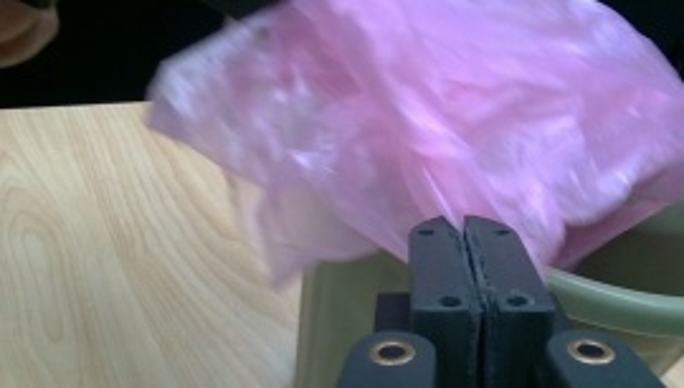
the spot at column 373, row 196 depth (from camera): 12.9cm
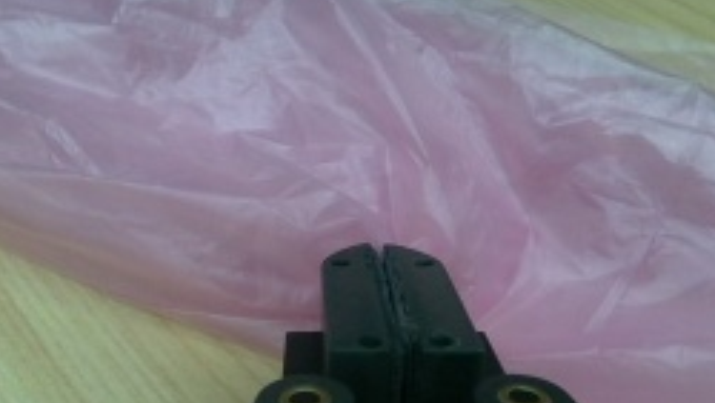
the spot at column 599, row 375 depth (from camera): 9.4cm
